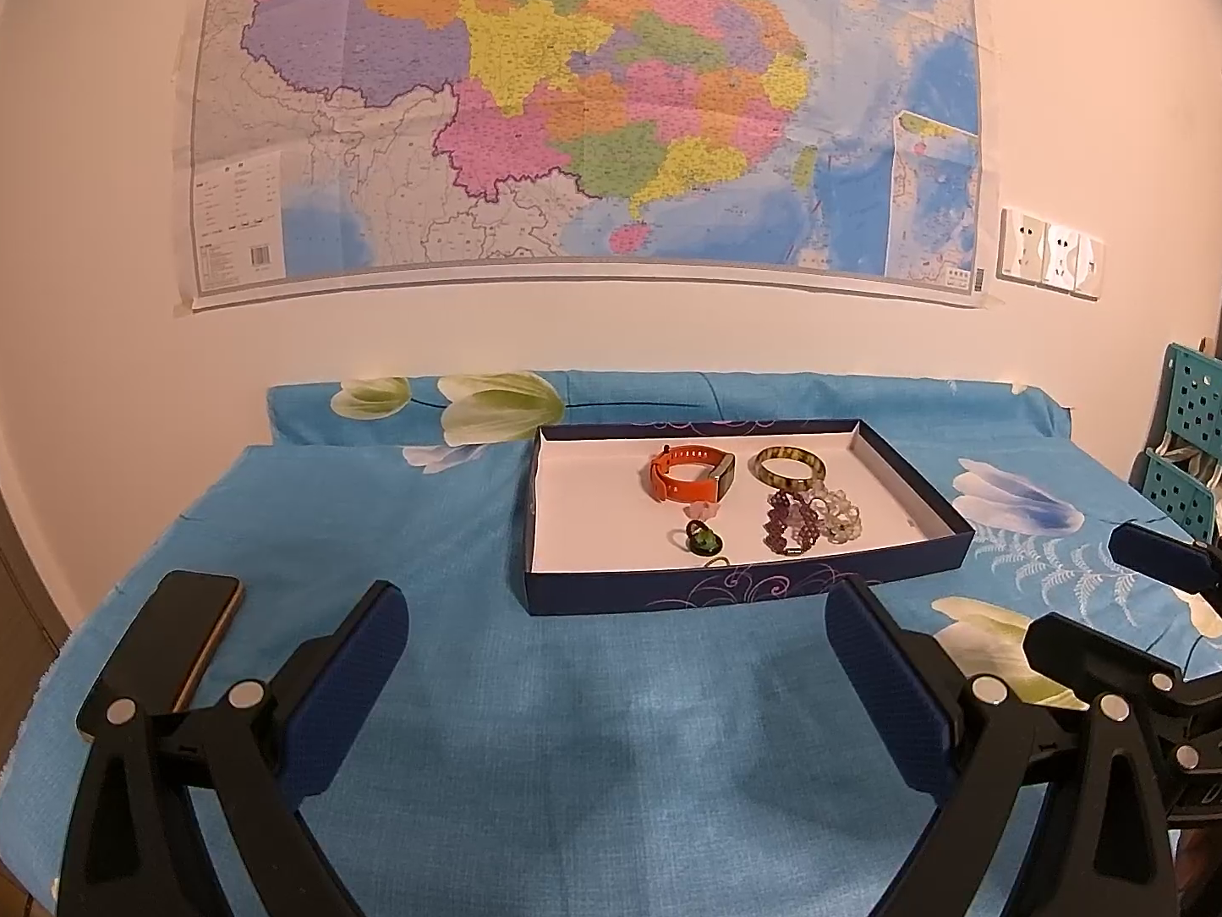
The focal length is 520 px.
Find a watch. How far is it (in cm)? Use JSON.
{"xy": [712, 486], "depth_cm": 37.1}
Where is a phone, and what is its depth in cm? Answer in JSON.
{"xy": [200, 597], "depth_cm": 24.2}
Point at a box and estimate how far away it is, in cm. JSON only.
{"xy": [604, 547], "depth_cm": 33.2}
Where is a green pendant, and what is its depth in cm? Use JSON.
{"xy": [703, 540], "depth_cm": 33.0}
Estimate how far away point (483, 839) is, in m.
0.154
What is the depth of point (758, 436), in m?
0.450
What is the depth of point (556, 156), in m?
0.426
